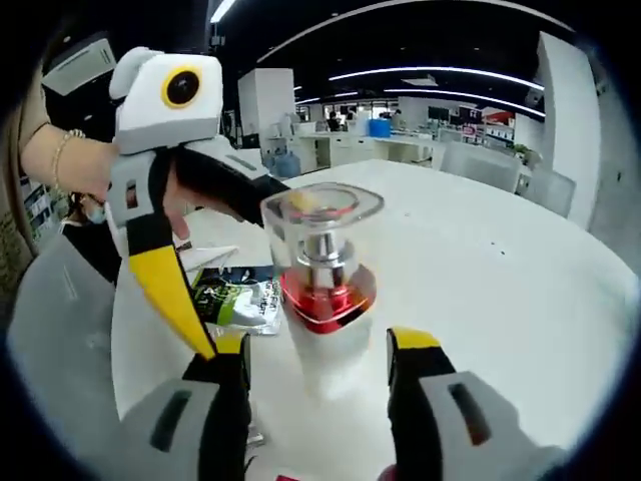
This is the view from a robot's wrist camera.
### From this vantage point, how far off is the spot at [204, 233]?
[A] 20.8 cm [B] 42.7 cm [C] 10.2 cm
[B]

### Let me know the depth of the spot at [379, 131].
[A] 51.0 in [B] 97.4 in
[B]

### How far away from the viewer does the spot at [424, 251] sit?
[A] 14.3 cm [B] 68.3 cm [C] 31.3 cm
[C]

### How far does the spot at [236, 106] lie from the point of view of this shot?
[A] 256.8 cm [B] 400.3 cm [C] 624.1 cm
[B]

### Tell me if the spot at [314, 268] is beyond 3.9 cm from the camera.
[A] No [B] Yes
[B]

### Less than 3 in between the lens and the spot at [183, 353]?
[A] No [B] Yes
[A]

